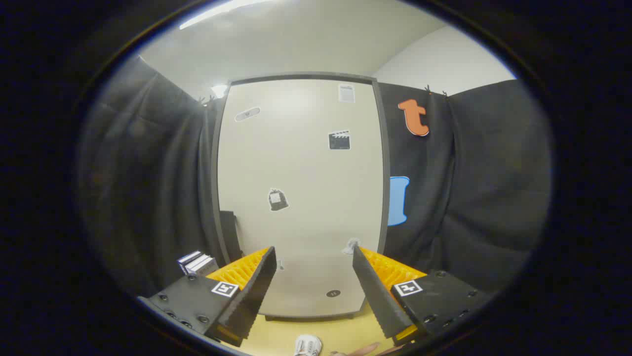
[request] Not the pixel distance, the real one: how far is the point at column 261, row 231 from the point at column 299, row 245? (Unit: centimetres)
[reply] 8cm
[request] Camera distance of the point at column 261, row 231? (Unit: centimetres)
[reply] 29cm
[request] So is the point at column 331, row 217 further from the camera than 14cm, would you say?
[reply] yes
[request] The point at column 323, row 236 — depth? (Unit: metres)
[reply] 0.31m
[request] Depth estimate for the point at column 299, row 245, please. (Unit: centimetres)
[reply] 30cm
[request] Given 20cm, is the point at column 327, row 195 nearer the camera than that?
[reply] no
